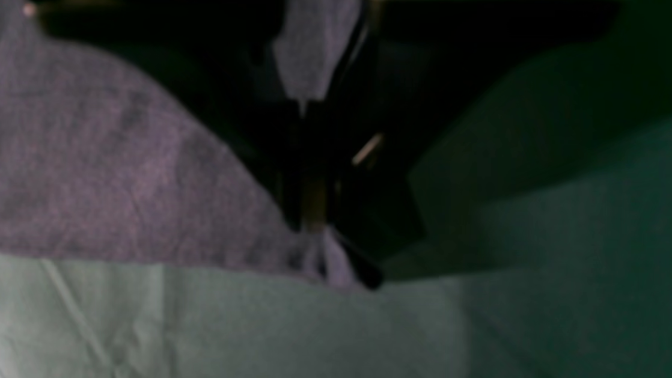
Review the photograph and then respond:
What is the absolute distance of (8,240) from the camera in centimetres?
23.0

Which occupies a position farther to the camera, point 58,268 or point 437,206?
point 58,268

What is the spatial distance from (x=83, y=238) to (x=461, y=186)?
21.4 cm

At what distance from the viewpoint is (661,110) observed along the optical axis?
0.282ft

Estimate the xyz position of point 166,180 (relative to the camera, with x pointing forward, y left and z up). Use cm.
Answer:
(16.3, 9.0, 0.4)

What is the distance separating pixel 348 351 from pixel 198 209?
3.75 inches

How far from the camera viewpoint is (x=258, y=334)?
0.14m

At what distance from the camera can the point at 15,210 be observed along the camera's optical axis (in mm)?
227

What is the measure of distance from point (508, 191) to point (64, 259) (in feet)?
0.82

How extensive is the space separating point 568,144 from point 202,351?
0.17 m

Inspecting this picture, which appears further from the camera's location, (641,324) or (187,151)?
(187,151)

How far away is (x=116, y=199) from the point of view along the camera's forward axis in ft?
0.59

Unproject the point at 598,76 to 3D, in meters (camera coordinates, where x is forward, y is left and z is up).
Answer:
(0.092, -0.074, 0.032)

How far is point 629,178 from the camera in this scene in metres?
0.09

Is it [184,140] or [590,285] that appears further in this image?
[184,140]

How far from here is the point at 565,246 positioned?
94 mm

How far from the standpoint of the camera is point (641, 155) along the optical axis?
8.8 cm

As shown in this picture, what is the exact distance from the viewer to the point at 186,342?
0.15 m

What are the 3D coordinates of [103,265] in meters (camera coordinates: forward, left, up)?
(0.181, 0.133, -0.043)

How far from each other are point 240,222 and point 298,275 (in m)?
0.04

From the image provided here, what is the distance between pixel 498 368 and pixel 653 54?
0.10 metres
